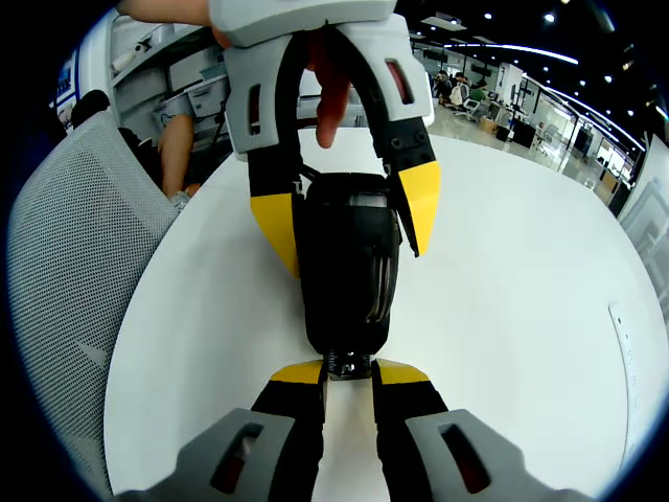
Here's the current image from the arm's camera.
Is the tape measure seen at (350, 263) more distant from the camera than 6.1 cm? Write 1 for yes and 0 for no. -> 1
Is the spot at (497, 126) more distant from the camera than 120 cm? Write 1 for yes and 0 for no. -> 1
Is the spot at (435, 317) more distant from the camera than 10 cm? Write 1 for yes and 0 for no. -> 1
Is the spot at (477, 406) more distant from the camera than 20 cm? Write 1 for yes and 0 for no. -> 0
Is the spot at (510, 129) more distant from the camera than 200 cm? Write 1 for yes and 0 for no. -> 1
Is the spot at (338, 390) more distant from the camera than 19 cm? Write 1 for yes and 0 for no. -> 0
